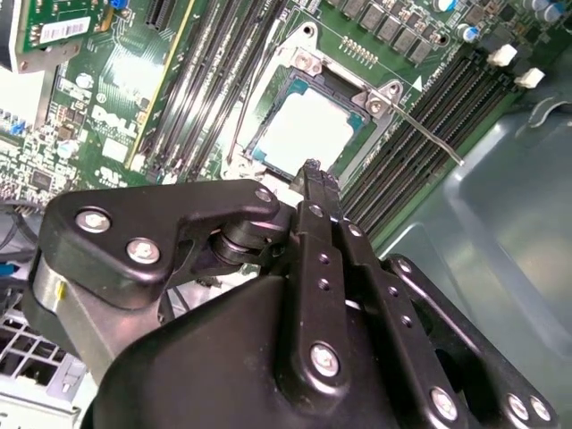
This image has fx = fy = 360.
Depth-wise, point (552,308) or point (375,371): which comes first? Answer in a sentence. In the depth comparison of point (552,308) and point (375,371), the closer one is point (375,371).
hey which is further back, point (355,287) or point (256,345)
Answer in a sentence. Checking point (355,287) against point (256,345), the farther from the camera turns out to be point (355,287).
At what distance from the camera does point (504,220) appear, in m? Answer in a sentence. Point (504,220) has a depth from the camera of 0.17m.
